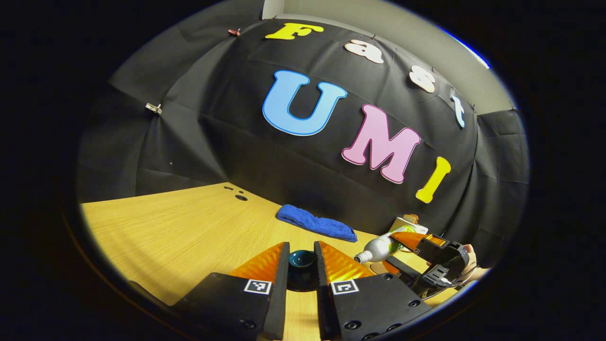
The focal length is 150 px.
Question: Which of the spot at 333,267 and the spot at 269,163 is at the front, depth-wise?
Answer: the spot at 333,267

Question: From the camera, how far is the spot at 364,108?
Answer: about 59.3 centimeters

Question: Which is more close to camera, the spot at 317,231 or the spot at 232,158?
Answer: the spot at 317,231

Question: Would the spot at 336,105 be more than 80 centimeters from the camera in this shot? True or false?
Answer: false

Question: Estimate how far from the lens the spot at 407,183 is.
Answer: about 61.3 centimeters

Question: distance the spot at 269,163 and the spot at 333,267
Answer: about 59.4 centimeters

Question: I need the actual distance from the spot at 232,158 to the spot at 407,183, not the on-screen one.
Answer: about 84.6 centimeters

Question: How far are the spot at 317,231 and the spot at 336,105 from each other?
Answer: about 59.8 centimeters

